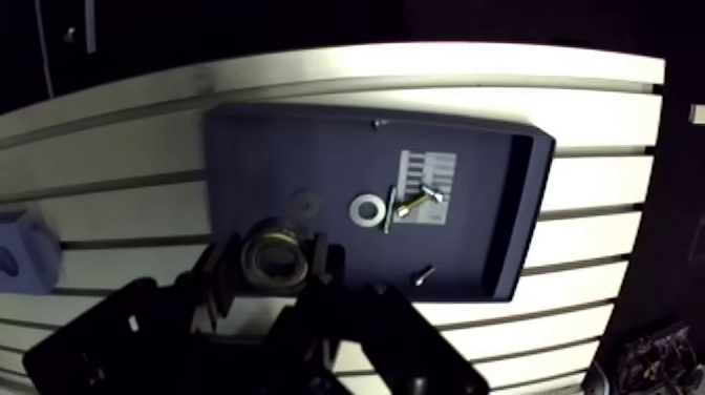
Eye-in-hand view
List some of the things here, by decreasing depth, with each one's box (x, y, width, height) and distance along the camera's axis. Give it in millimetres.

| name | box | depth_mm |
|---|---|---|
| blue plastic block | [0, 211, 62, 83] | 266 |
| silver metal washer | [349, 194, 37, 34] | 259 |
| dark blue tray | [205, 105, 349, 197] | 251 |

